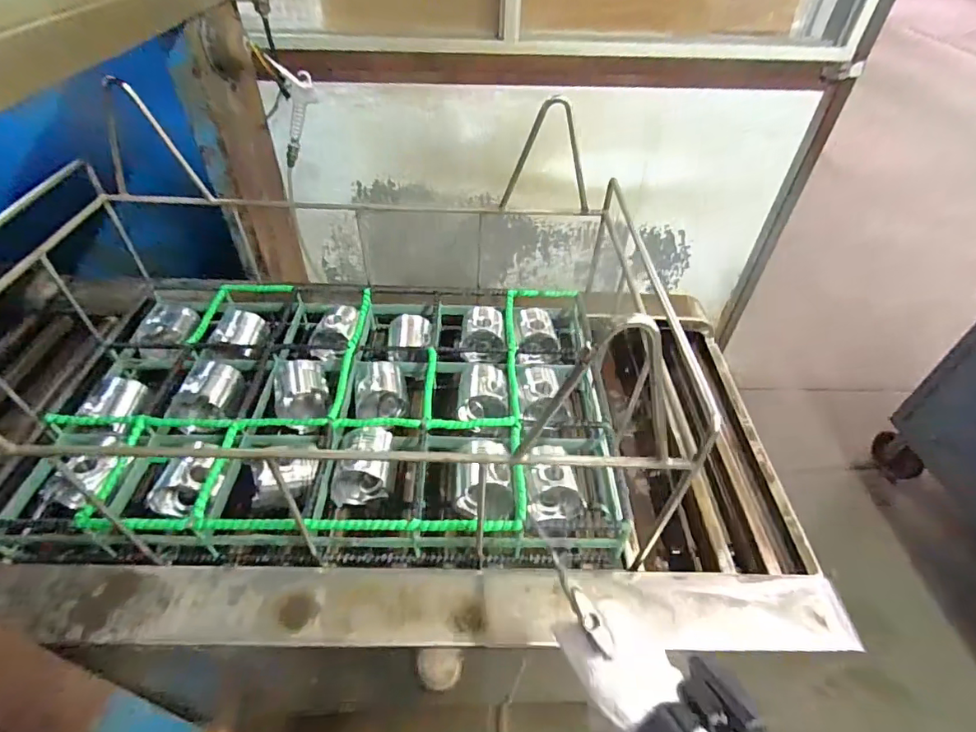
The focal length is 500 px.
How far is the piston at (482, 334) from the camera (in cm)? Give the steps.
Edges: (482, 306), (482, 362)
Physical span ≈ 10.4 cm
Apparent span = 362 - 306 = 56 px
Depth = focal length × physical span / apparent span = 500 × 10.4 / 56 = 92.9 cm
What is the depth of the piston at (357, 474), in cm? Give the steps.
Edges: (361, 427), (361, 505)
Physical span ≈ 11.1 cm
Apparent span = 505 - 427 = 78 px
Depth = focal length × physical span / apparent span = 500 × 11.1 / 78 = 71.2 cm
